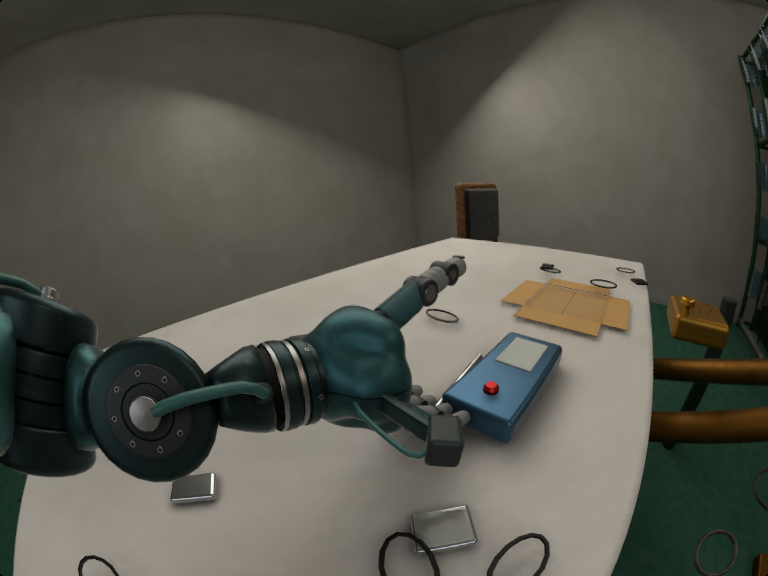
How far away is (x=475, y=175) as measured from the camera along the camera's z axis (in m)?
3.02

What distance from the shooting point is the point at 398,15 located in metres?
2.19

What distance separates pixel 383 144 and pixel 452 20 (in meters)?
1.85

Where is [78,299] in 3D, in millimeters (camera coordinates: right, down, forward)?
(-2477, 93, 1391)

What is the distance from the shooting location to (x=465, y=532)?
0.16 m

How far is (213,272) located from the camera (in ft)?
7.38

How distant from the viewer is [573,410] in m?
0.27

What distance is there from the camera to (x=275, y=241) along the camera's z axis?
261.9 centimetres

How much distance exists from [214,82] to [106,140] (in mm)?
1085

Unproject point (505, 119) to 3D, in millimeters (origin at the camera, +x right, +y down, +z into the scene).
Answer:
(1288, -1786, 2510)

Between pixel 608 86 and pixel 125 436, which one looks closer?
pixel 125 436

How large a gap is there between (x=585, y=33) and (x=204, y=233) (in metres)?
4.04

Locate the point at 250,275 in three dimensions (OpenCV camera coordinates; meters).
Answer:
(-1.250, -0.117, 2.505)

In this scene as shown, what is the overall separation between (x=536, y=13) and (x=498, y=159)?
181.5 centimetres

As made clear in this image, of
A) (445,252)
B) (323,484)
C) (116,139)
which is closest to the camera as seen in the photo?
(323,484)

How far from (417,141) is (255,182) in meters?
2.17

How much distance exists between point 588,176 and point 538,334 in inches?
102.32

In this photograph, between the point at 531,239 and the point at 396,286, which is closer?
the point at 396,286

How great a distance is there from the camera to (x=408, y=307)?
0.719 ft

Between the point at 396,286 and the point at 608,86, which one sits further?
the point at 608,86

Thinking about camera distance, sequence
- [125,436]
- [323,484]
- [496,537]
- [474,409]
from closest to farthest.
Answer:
[125,436]
[496,537]
[323,484]
[474,409]

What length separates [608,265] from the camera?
0.77m

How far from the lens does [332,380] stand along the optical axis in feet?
0.54
